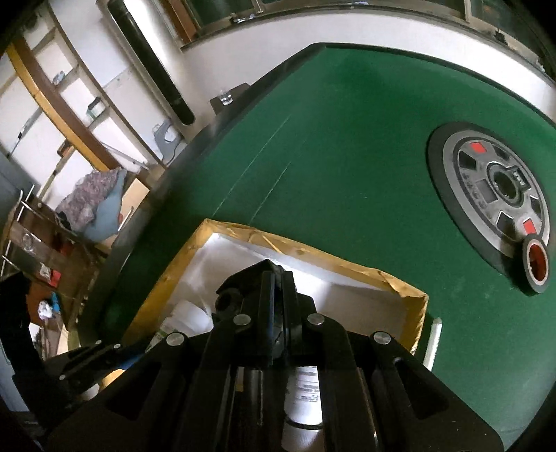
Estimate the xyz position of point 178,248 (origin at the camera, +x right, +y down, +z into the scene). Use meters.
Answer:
(-0.105, 0.022, 0.217)

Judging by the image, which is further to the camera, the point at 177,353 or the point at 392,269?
the point at 392,269

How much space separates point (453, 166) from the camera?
168mm

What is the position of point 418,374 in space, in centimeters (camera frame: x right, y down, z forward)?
(4.7, 4.9, 4.7)

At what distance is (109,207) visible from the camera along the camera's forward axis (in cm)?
108.4

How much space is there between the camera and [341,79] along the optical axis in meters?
0.306

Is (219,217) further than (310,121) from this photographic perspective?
No

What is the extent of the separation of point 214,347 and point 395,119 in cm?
30.3

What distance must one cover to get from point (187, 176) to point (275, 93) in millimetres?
216

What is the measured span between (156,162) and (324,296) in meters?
1.954

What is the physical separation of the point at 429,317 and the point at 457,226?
86 mm

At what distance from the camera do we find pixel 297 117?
0.273m

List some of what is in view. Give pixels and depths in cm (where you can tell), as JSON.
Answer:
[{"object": "box", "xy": [313, 254], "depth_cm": 12.8}, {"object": "grey weight plate", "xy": [493, 195]}, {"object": "green felt table", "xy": [348, 139], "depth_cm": 22.6}, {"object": "white stick", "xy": [434, 342], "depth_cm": 10.4}, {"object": "red-cored tape roll", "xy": [537, 266]}]

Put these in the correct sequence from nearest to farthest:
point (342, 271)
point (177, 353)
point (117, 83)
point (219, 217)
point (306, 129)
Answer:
point (177, 353) → point (342, 271) → point (219, 217) → point (306, 129) → point (117, 83)

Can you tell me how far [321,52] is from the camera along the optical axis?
409 mm

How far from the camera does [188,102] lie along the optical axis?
1.358 metres

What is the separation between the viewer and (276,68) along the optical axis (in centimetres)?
40.8

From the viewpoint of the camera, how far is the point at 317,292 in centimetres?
15.3
